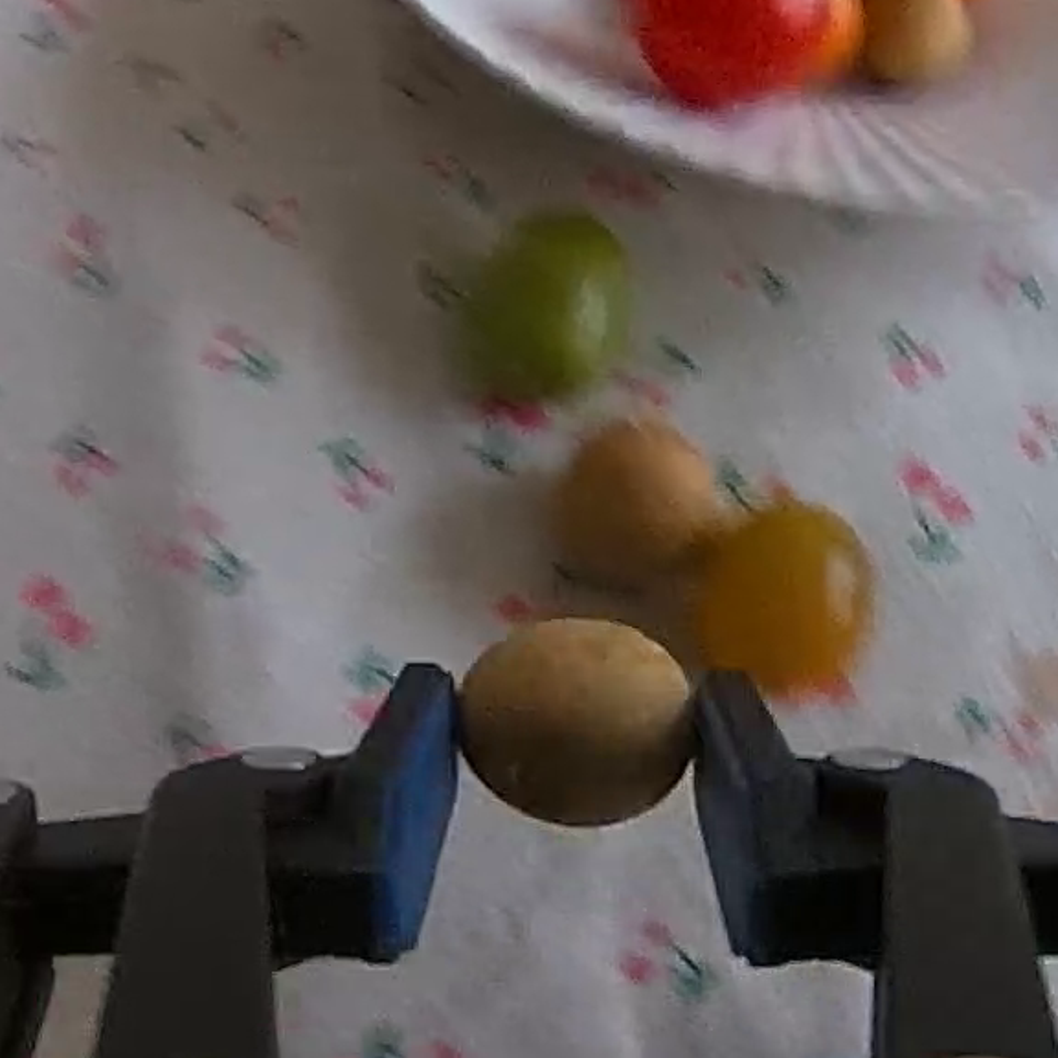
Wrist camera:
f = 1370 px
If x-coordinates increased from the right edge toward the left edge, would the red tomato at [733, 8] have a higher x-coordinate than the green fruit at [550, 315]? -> no
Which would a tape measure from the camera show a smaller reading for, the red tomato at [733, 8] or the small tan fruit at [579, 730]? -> the small tan fruit
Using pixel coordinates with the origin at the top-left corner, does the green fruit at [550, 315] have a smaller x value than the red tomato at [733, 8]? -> yes
